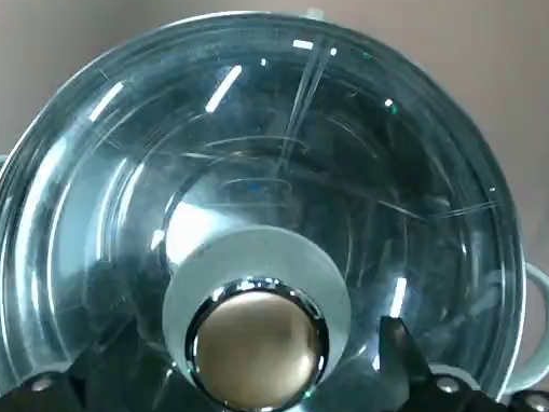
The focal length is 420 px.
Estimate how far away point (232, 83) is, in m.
0.180
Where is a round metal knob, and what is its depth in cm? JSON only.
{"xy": [257, 345], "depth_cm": 12.6}
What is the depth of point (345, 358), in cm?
18.0
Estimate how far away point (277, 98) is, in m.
0.182
